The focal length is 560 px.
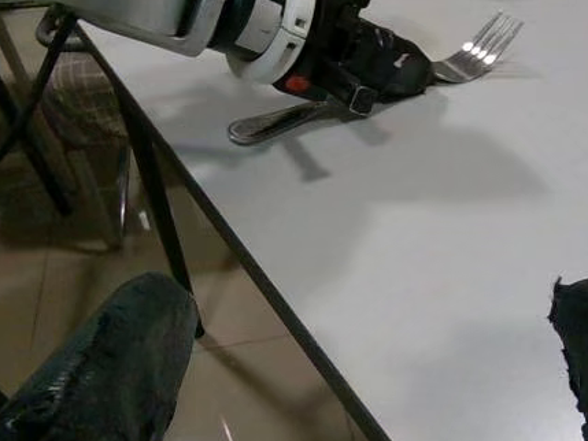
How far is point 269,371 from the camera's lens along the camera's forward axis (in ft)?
3.023

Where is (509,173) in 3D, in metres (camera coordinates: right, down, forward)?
(0.108, -0.024, 0.274)

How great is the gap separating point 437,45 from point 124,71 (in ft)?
0.689

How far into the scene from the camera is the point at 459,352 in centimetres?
20.7

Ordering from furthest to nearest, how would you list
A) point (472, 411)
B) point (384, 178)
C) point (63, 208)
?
point (63, 208) > point (384, 178) > point (472, 411)

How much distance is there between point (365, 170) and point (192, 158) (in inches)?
3.75

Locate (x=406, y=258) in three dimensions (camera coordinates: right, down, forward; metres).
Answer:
(0.050, 0.017, 0.243)

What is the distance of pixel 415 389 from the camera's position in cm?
19.9

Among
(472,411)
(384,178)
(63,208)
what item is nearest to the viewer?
(472,411)

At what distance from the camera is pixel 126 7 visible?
0.229 m

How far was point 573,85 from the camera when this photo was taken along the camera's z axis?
1.055ft

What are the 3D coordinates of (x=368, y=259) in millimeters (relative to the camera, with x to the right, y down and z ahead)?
(33, 18, 247)

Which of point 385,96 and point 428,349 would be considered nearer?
point 428,349

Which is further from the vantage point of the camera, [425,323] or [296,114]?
[296,114]

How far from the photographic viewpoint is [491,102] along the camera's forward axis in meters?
0.318

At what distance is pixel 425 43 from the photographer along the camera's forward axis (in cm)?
37.5

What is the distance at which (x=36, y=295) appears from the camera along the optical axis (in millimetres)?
1092

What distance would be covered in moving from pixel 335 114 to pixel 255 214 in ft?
0.287

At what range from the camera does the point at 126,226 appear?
1203 millimetres

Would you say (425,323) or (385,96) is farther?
(385,96)

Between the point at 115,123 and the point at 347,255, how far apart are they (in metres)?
0.804

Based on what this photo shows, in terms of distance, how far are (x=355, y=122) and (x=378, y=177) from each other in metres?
0.049

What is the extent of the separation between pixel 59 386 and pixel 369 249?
0.195 metres
